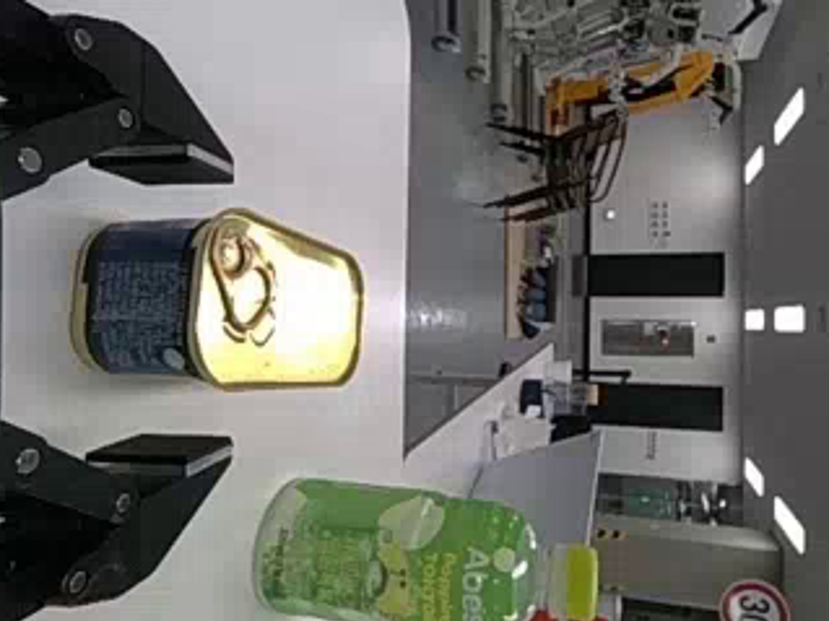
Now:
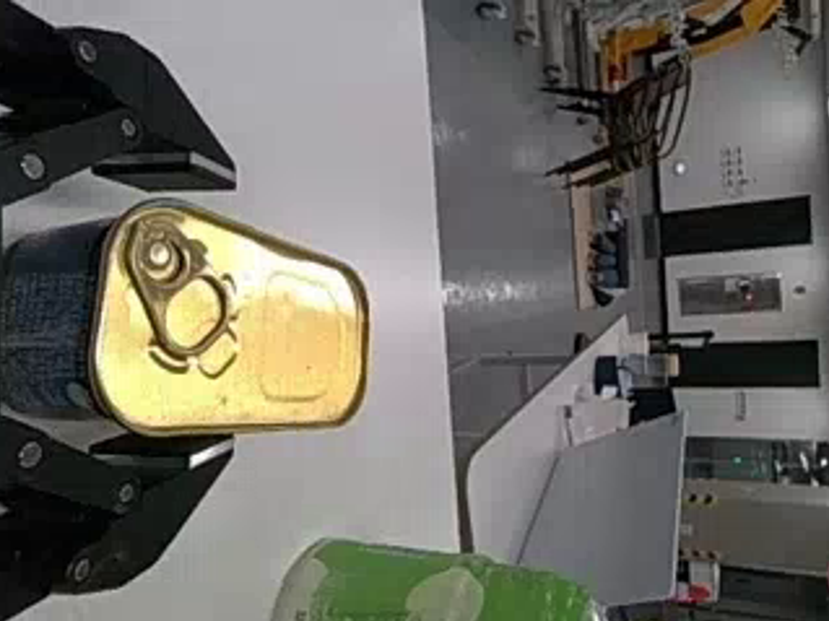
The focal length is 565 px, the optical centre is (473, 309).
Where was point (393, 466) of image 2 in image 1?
[357, 430]
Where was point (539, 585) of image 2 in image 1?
[487, 511]
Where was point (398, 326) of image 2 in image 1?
[370, 309]
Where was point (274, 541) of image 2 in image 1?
[264, 470]
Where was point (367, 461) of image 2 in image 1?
[337, 420]
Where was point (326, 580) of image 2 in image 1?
[305, 506]
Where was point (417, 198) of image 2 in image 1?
[393, 202]
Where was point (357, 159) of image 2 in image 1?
[351, 162]
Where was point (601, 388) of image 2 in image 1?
[526, 408]
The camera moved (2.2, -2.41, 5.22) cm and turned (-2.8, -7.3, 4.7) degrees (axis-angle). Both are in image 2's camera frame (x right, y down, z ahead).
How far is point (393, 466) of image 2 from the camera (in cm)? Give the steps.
Match in image 1: (357, 430)
Lens distortion: small
Without the rotation = (357, 430) rotated by (2.8, 7.3, -4.7) degrees = (440, 406)
Shift in y = 406 - 466 = -60 px
Pixels from centre = 406 - 309 = 97 px
Depth = (focal length * move down - pixels from centre * move ahead) / shift = (565 * (-2.41) - 97 * 5.22) / (-60) = (-1361.65 - 506.34) / (-60) = -1867.99 / (-60) = 31.1 cm
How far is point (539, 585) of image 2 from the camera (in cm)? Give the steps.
Match in image 1: (487, 511)
Lens distortion: small
Without the rotation = (487, 511) rotated by (2.8, 7.3, -4.7) degrees = (574, 478)
Shift in y = 478 - 585 = -107 px
Pixels from centre = 478 - 309 = 169 px
Depth = (focal length * move down - pixels from centre * move ahead) / shift = (565 * (-2.41) - 169 * 5.22) / (-107) = (-1361.65 - 882.18) / (-107) = -2243.83 / (-107) = 21.0 cm
